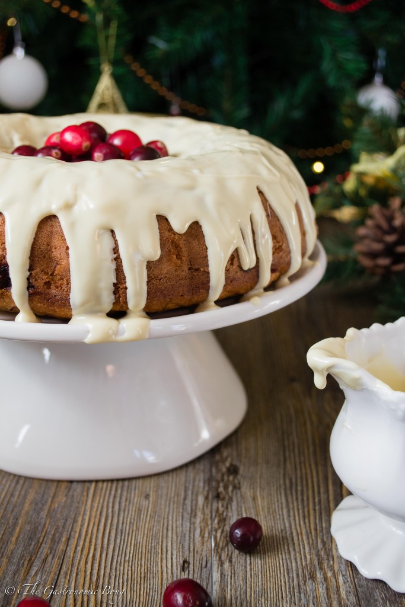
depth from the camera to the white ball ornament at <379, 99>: 115.4 centimetres
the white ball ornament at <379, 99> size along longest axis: 5.5 centimetres
